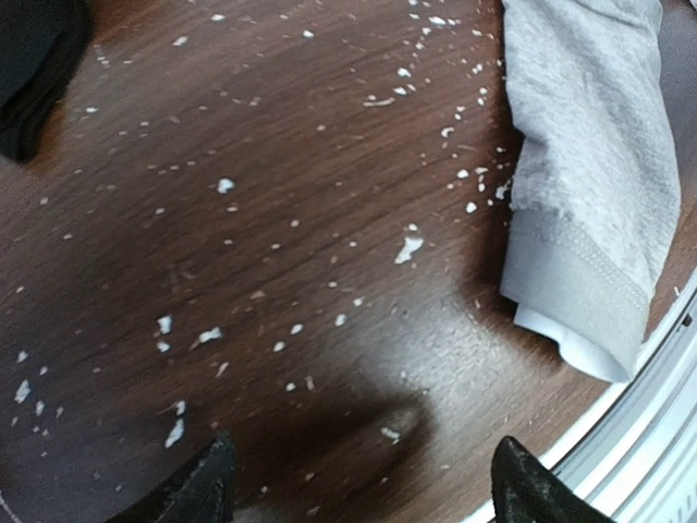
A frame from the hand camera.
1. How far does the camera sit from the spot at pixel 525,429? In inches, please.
Roughly 5.0 in
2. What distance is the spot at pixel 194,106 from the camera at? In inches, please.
Roughly 4.6 in
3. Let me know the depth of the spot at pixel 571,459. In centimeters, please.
Roughly 14.6 cm
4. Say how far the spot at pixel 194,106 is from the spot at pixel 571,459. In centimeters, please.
Roughly 22.9 cm
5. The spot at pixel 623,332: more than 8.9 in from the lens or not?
No
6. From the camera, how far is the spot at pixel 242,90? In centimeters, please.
Roughly 12.0 cm
